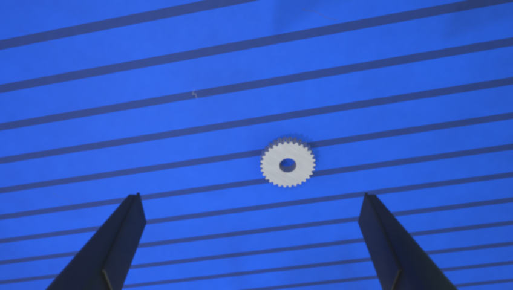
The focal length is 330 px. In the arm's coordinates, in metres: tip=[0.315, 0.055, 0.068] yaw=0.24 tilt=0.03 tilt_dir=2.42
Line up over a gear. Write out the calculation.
Gear: pixel (287, 151)
Spot straight below the gripper: (255, 98)
Error right in the image: about 0.024 m
Error up in the image: about -0.038 m
Image right, in the arm's axes = (cos(yaw), sin(yaw)) = (cos(0.24), sin(0.24)) = (0.971, 0.238)
Image up, in the arm's axes = (-sin(yaw), cos(yaw)) = (-0.238, 0.971)
Move = error right * image right + error up * image up = 0.024 * (0.971, 0.238) + (-0.038) * (-0.238, 0.971) = (0.032, -0.031) m
Goal = tip + move = (0.315, 0.055) + (0.032, -0.031) = (0.347, 0.024) m
Distance to move = sqrt(0.032^2 + (-0.031)^2) = 0.045 m
Lined up before moving (within 0.02 m)? 0.045 >= 0.02, so no
